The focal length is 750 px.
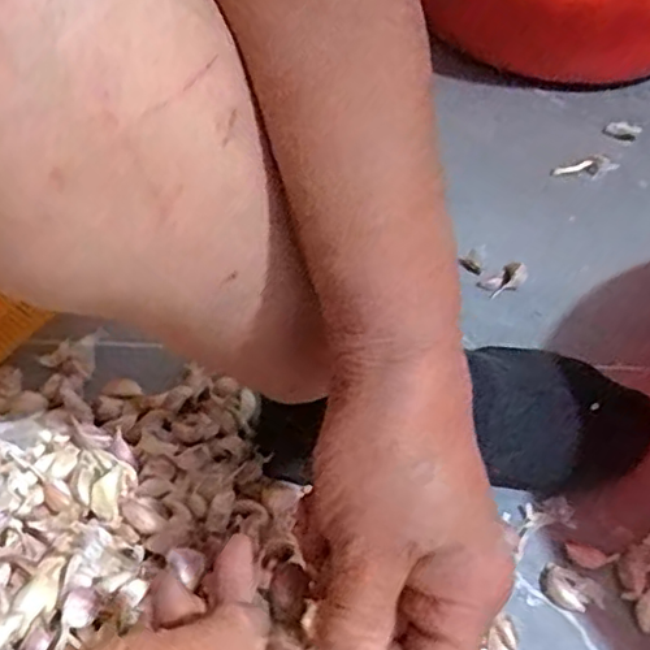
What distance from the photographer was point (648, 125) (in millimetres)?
701

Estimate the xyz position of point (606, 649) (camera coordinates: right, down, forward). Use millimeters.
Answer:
(147, 171, 410)

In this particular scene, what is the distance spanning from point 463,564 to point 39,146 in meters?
0.192

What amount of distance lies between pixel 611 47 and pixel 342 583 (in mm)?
600

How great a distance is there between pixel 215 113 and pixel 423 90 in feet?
0.226

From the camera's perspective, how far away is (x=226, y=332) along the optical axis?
0.996 ft

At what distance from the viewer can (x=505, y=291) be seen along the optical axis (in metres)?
0.557

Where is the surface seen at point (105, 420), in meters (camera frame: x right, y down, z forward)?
(-0.131, 0.057, 0.441)

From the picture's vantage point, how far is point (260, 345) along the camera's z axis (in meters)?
0.311

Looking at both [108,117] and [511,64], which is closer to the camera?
[108,117]

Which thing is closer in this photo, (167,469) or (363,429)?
(363,429)

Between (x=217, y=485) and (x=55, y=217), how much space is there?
22.9cm

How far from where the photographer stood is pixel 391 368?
26.3cm

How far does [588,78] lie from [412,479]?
623 millimetres

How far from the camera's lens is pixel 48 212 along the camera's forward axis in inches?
8.77

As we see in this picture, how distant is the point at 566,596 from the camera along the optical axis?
1.372 ft

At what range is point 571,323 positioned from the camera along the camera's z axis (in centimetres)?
55.1

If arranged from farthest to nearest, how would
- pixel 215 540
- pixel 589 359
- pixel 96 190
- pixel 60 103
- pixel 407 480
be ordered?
pixel 589 359 > pixel 215 540 > pixel 407 480 > pixel 96 190 > pixel 60 103

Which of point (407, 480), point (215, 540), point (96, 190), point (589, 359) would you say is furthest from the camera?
point (589, 359)

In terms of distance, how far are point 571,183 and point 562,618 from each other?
366mm

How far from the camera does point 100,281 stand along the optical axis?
25.6 cm

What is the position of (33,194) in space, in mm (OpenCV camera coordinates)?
(-86, -39, 216)

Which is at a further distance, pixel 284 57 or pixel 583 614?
pixel 583 614
